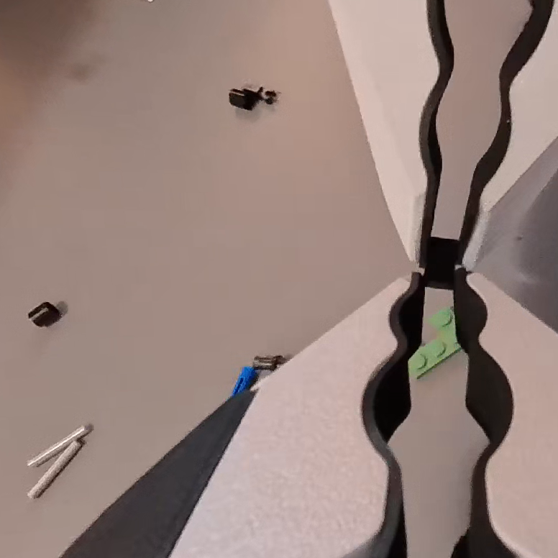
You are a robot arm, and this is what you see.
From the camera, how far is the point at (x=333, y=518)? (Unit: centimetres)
7.1cm

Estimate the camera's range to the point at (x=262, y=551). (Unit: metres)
0.069m

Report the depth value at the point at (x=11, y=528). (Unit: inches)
9.2in

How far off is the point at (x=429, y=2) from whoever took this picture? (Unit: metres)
0.114m

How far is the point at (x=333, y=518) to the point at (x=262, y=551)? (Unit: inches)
0.4in

